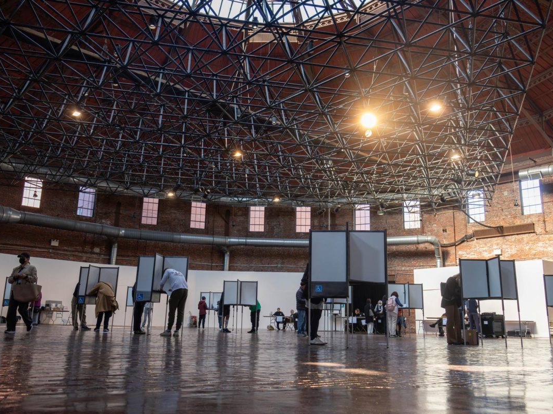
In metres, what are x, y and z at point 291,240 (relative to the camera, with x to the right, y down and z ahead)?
(0.96, 2.13, 31.13)

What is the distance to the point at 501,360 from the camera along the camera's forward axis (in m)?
5.95

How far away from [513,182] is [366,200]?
8075mm

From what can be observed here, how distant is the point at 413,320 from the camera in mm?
28909

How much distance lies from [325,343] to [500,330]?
15432 millimetres

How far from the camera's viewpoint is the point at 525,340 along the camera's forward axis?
52.1 feet

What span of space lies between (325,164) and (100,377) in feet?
74.0

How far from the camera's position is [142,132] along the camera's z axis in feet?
75.1

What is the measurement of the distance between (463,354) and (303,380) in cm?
463

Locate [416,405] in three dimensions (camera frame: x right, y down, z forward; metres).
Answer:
(0.69, 0.98, 2.41)

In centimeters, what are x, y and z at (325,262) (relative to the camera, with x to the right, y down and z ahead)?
(81, 91, 800)

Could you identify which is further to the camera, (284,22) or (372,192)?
(372,192)

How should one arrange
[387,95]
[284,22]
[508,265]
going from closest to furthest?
[508,265]
[387,95]
[284,22]

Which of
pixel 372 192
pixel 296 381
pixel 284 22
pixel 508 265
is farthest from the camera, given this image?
pixel 372 192

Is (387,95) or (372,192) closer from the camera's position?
(387,95)

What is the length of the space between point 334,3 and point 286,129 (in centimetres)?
736

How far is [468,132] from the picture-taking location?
19.9 meters

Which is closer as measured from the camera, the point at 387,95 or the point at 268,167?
the point at 387,95

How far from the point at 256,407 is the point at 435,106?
16.6 meters

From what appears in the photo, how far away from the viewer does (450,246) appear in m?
29.2

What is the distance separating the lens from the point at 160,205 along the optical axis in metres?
32.2

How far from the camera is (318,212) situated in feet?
106

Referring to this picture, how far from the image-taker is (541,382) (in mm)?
3562
